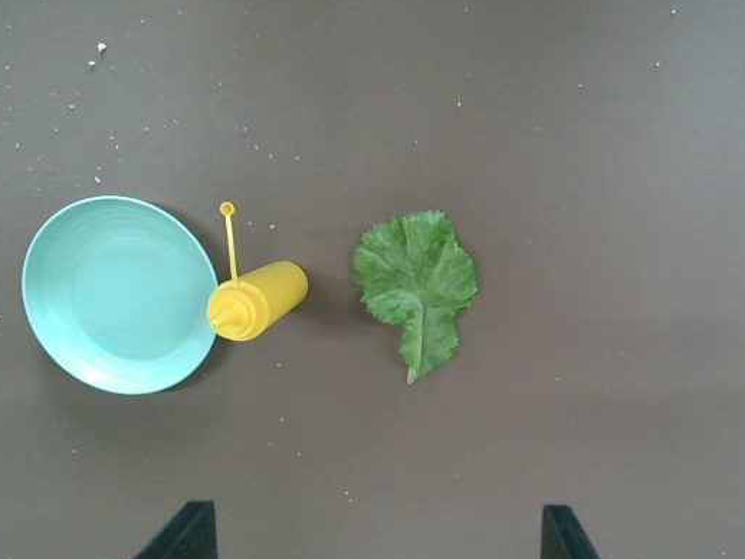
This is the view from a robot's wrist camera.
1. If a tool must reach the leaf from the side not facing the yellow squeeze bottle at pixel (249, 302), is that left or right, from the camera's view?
Right
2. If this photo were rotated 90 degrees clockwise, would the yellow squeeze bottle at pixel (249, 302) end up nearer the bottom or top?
Top
